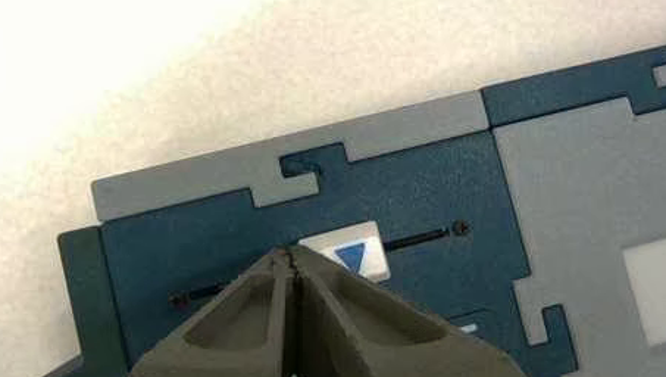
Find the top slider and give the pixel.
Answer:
(343,255)

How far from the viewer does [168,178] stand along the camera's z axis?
150 millimetres

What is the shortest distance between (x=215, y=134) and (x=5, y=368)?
11.5 cm

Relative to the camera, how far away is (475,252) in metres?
0.162

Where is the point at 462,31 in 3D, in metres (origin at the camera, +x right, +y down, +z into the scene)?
(0.050, -0.062, 0.258)

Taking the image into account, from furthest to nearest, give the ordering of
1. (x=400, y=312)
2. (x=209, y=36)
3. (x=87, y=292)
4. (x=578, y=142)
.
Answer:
(x=209, y=36) → (x=578, y=142) → (x=87, y=292) → (x=400, y=312)

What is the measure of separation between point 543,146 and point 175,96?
13.4 cm

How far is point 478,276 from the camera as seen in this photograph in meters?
0.161

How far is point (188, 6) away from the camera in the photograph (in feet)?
0.786

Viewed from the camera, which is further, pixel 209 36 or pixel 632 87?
pixel 209 36

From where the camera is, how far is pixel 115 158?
0.759ft

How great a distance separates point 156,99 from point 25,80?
50 mm

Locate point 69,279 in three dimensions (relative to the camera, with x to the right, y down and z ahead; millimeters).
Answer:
(-63, 22, 145)

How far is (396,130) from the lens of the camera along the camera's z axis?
0.527 feet

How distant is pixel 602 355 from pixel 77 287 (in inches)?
5.03

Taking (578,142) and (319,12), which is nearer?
(578,142)

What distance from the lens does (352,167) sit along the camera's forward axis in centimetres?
15.8

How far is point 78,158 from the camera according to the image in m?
0.229
